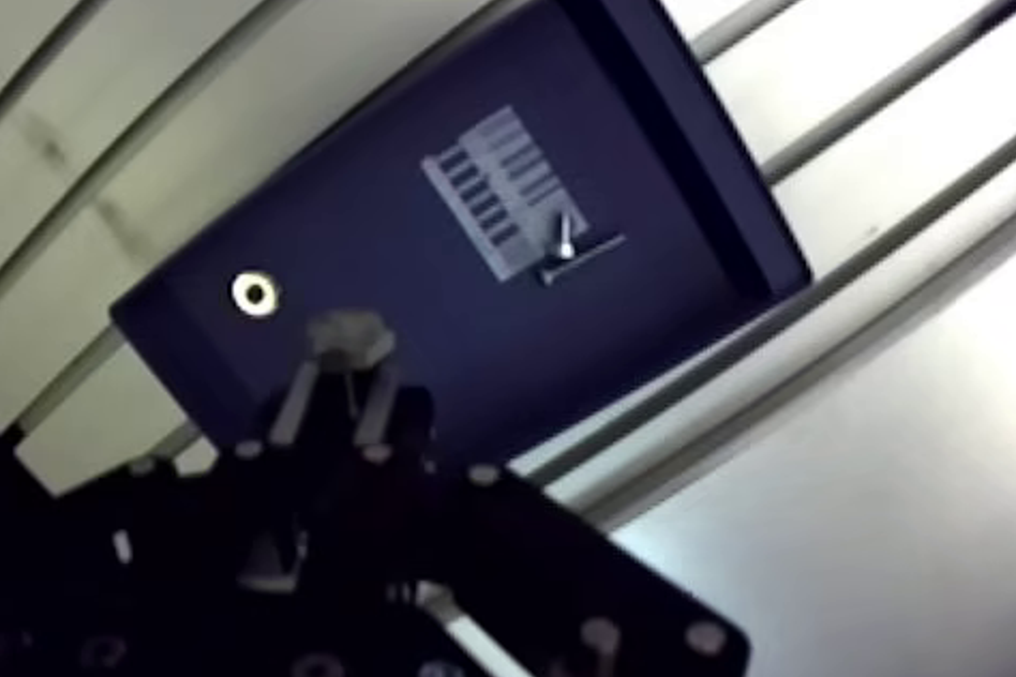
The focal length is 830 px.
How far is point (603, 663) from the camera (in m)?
0.094
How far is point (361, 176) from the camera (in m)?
0.272
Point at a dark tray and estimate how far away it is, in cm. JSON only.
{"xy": [562, 123], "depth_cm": 26.4}
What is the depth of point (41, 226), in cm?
29.3
